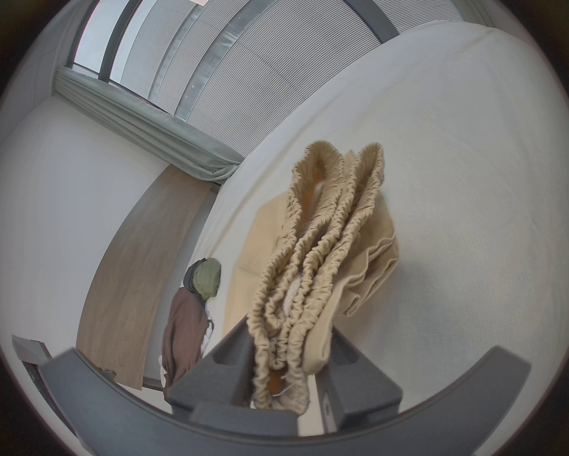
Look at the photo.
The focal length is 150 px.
Does the spot at pixel (390, 287) lie farther from the camera than the spot at pixel (220, 215)?
Nope
Does the spot at pixel (399, 317) lie farther from the camera than the spot at pixel (403, 194)?
Nope
Does the spot at pixel (395, 309) lie farther from the camera than the spot at pixel (159, 210)?
Nope
Report the depth value at the spot at pixel (253, 200). Report lengths in cm. Just the number.
42.2
I'm wondering how far the spot at pixel (159, 210) is from the spot at pixel (399, 317). Report lengths in cm. Just the number.
116.9
